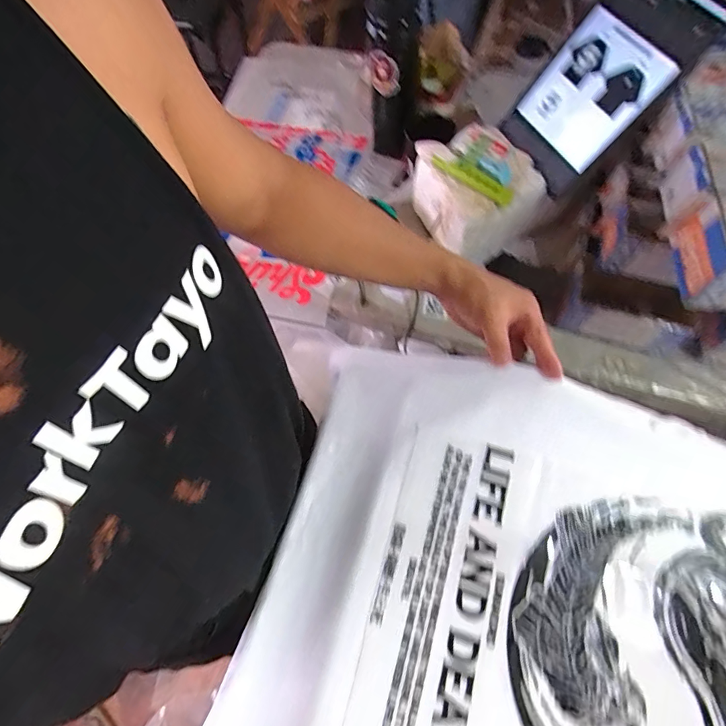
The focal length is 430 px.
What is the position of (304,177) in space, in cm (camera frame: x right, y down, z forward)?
(-5.3, -16.7, 38.6)

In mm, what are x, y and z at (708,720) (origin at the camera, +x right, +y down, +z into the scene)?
(280, 289, 347)

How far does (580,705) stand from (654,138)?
2.101 feet

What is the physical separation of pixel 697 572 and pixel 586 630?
0.120 metres

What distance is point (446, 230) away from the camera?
0.656 meters

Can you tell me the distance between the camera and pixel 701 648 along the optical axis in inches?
14.49

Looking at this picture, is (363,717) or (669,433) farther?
(669,433)

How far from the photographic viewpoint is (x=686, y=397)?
60.1 cm

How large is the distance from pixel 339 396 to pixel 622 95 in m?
0.525

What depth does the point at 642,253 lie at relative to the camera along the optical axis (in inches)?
20.55

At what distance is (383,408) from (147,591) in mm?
271

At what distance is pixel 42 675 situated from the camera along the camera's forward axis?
0.192 meters

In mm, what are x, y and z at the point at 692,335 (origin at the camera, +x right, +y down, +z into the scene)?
(430, -36, 559)

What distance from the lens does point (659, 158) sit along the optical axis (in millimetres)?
552

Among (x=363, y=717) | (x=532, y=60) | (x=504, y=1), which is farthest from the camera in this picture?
(x=504, y=1)

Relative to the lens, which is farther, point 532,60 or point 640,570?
point 532,60

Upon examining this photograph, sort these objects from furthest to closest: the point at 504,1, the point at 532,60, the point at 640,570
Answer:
the point at 504,1
the point at 532,60
the point at 640,570

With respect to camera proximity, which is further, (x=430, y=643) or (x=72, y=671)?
(x=430, y=643)

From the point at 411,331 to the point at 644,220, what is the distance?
13.12 inches

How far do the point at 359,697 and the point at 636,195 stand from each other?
2.131ft

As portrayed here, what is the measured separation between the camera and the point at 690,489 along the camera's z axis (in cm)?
41.8

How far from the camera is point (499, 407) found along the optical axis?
1.464 feet

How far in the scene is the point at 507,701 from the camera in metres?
0.354
